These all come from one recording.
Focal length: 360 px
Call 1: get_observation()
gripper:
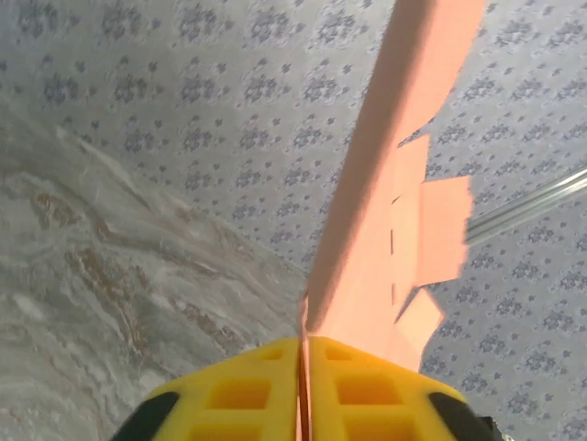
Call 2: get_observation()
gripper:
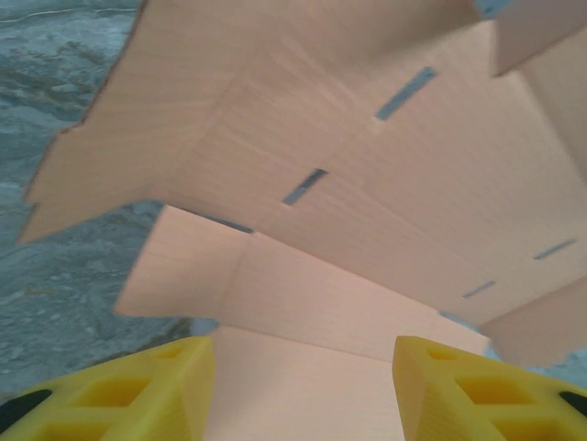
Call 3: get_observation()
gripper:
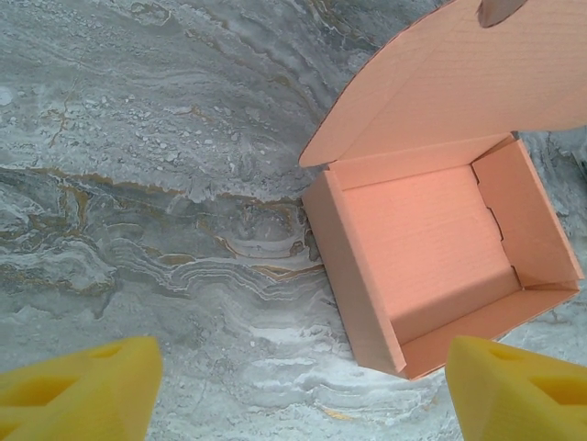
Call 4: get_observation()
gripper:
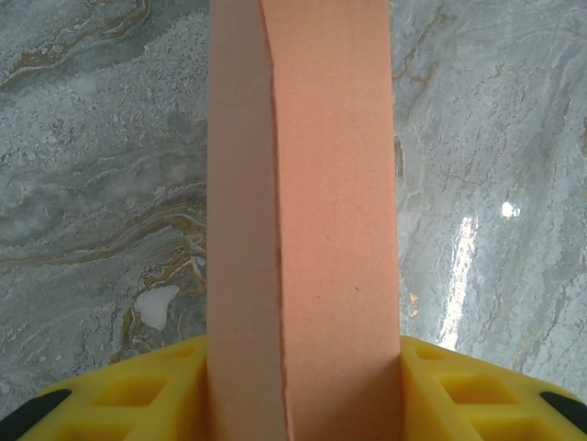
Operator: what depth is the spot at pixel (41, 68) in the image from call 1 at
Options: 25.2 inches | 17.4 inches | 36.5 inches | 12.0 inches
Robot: 17.4 inches
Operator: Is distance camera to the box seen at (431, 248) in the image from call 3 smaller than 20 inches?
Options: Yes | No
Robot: Yes
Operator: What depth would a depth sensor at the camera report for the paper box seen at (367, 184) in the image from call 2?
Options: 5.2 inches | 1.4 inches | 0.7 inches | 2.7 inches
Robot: 5.2 inches
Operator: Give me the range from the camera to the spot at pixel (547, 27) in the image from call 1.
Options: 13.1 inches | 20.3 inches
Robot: 20.3 inches
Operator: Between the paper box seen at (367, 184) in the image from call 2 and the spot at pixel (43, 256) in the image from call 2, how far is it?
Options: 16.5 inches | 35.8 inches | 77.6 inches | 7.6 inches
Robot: 7.6 inches
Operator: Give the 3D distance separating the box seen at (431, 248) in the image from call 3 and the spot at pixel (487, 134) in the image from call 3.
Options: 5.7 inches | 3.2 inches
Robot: 3.2 inches
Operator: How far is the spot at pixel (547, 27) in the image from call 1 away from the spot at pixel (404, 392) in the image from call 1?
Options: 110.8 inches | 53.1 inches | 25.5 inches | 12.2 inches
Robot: 25.5 inches
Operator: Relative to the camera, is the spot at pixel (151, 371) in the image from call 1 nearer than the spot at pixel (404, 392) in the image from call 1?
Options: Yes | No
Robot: No
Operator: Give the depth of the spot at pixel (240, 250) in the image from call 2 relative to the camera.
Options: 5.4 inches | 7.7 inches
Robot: 5.4 inches
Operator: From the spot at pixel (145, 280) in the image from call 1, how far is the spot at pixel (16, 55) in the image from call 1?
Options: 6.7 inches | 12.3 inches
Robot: 12.3 inches
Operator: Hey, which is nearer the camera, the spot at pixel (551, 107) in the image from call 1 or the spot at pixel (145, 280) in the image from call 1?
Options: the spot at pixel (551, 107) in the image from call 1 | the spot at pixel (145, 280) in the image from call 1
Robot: the spot at pixel (145, 280) in the image from call 1
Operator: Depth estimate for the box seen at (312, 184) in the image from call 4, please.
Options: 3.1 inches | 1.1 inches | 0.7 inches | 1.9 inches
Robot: 3.1 inches
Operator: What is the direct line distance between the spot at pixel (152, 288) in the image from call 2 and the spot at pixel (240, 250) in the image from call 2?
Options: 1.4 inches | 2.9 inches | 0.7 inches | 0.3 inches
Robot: 1.4 inches
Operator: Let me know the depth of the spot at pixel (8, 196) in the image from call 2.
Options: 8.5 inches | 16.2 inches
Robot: 8.5 inches
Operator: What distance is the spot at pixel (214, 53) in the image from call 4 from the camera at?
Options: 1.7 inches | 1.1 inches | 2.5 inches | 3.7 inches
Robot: 3.7 inches
